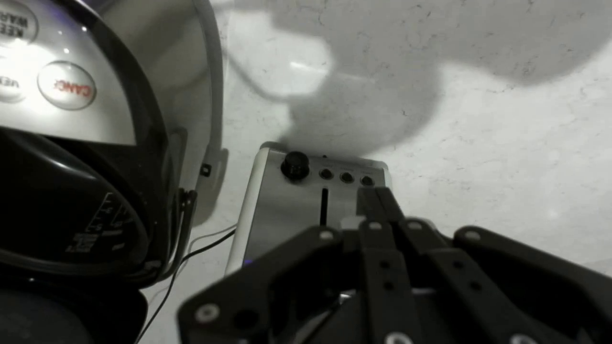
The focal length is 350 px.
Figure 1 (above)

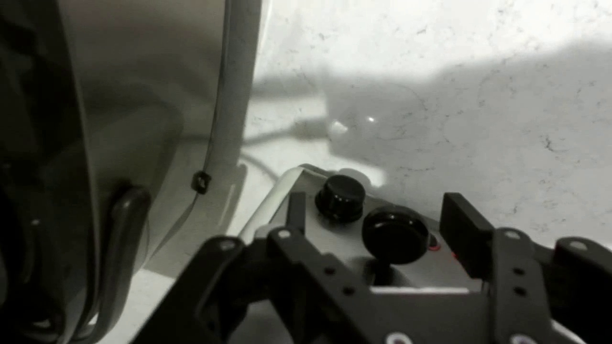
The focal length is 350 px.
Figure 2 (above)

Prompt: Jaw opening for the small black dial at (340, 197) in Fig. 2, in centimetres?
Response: The small black dial at (340, 197) in Fig. 2: about 2.6 cm.

